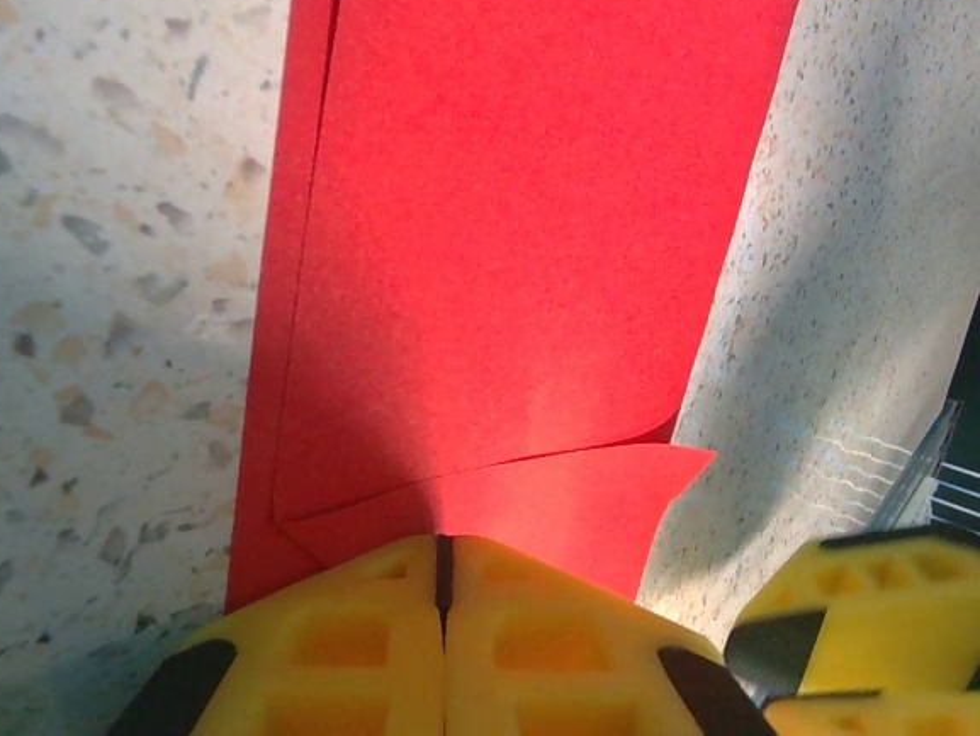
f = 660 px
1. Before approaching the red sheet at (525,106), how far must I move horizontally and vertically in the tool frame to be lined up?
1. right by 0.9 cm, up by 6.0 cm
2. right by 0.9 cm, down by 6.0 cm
1
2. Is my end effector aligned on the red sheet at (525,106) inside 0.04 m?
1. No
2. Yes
1
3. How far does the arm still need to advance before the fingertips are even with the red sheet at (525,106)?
1.8 cm.
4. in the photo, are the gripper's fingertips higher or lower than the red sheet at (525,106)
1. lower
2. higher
1
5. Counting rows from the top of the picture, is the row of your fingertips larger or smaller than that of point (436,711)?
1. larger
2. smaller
2
